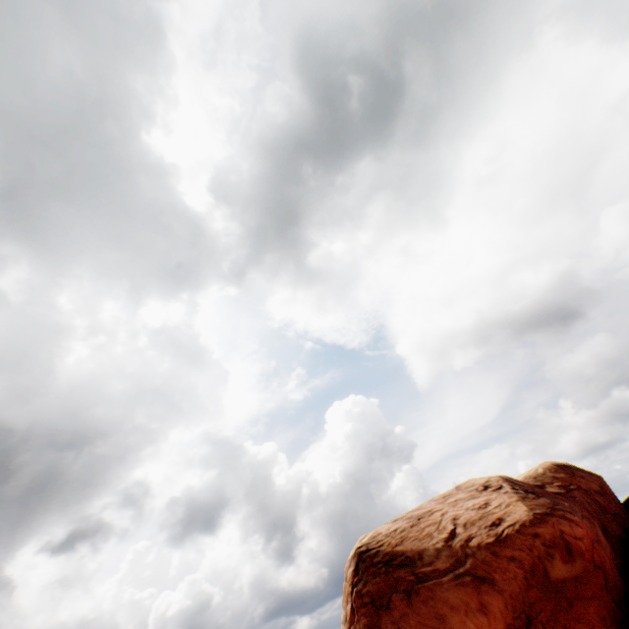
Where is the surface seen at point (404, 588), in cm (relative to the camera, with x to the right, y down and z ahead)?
(318, 969, 1113)

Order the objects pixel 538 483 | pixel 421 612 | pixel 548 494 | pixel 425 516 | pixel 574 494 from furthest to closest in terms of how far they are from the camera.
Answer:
pixel 538 483 > pixel 574 494 > pixel 548 494 > pixel 425 516 > pixel 421 612

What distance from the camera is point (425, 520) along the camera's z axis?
1391 centimetres

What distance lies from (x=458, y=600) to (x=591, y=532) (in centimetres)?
767

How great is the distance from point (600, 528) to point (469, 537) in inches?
352

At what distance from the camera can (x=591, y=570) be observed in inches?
435

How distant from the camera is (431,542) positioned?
1231 centimetres

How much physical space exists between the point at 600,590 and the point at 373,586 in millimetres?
7834

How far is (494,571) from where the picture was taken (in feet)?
34.5

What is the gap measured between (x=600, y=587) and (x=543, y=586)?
2645 millimetres

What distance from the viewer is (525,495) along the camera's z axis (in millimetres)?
14008

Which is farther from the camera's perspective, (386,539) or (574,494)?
(574,494)

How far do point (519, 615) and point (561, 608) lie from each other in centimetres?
167

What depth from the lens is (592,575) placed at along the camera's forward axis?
1097 cm

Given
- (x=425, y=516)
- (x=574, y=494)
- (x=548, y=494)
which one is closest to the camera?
(x=425, y=516)

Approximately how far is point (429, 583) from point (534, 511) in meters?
4.97

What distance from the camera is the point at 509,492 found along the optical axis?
46.6ft

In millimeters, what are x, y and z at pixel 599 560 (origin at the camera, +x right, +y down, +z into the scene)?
(10644, 9210, 11766)

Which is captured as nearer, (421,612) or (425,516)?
(421,612)

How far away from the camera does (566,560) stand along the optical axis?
426 inches

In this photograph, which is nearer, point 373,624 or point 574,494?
point 373,624

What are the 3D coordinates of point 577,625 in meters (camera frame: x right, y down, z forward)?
(8.41, 9.95, 10.06)

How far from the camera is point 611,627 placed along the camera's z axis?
34.1ft
